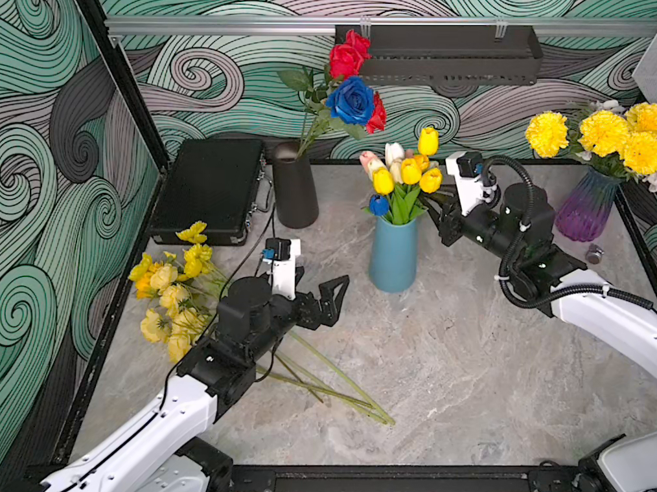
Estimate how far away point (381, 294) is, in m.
0.99
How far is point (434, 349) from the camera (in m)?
0.91
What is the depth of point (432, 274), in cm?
102.6
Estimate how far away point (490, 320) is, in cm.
95.3
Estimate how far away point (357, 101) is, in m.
0.70
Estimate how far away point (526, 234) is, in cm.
62.9
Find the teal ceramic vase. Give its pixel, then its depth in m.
(394, 245), 0.873 m
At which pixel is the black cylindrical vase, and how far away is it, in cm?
(293, 171), 98.0 cm
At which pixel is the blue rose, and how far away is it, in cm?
(352, 101), 70.4 cm
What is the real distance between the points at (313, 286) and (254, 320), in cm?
39.5
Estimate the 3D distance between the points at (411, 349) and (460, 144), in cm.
57.5
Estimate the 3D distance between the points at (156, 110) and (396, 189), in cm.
71.5
